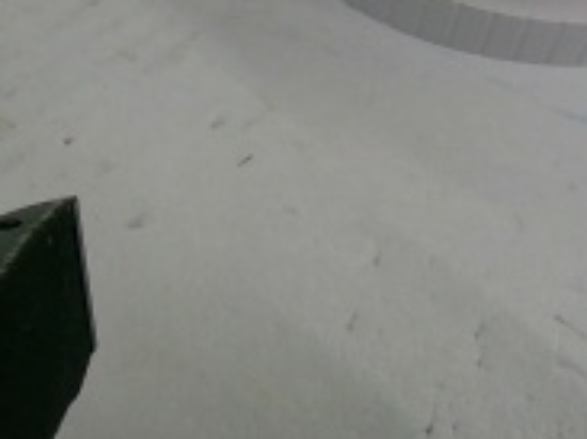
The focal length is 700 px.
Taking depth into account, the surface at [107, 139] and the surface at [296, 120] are 2 inches apart.
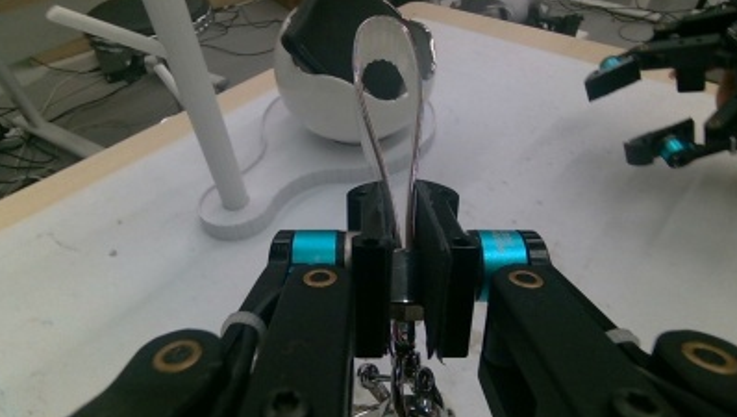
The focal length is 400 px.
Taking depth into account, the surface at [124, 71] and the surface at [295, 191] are 76 inches apart.
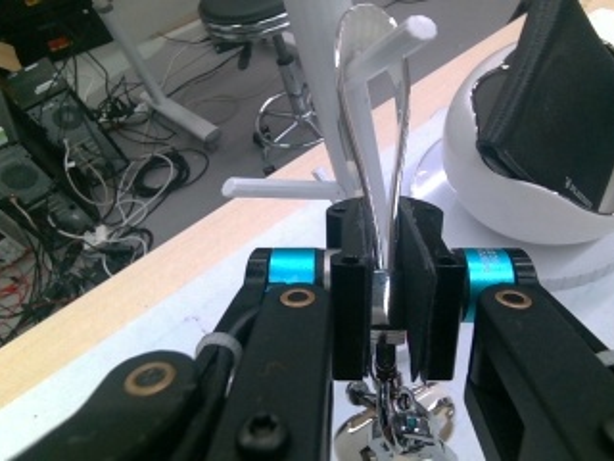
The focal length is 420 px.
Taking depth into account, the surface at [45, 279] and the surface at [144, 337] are 47 inches apart.
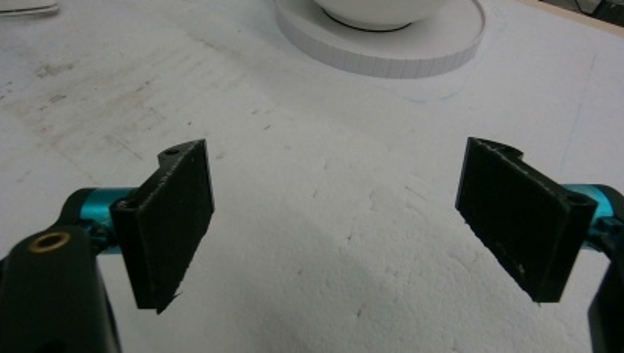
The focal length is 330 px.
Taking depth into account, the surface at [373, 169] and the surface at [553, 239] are 4 inches apart.
